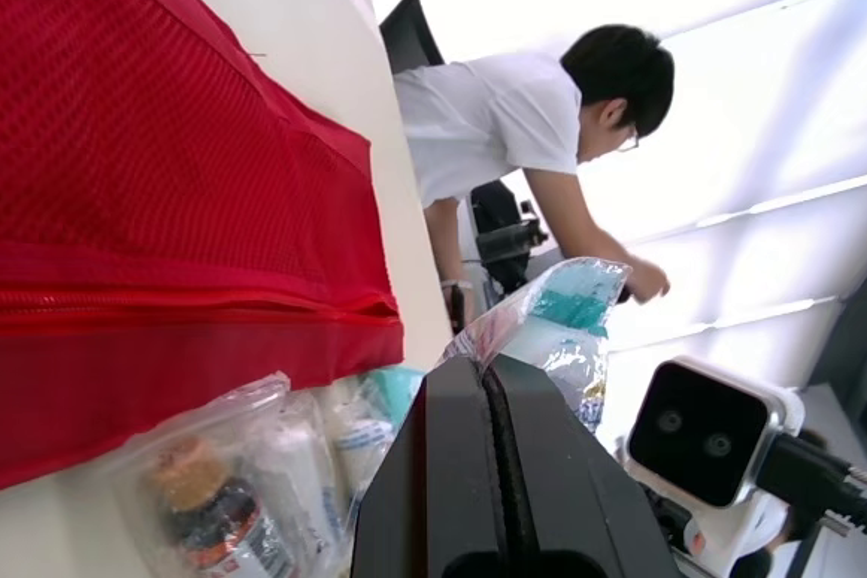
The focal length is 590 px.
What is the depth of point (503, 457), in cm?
7.1
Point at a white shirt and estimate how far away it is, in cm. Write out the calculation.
Position in the image: (491, 117)
Edge pixels: (480, 60), (506, 174)
Size in pixels = √((506 − 480)² + (174 − 60)²) = 117 px
Physical size ≈ 19.9 cm
Depth = focal length × physical size / size in pixels = 590 × 19.9 / 117 = 100.4 cm
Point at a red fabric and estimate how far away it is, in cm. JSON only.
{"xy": [127, 162], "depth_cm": 17.3}
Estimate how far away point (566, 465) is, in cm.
6.5
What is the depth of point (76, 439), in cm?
14.6
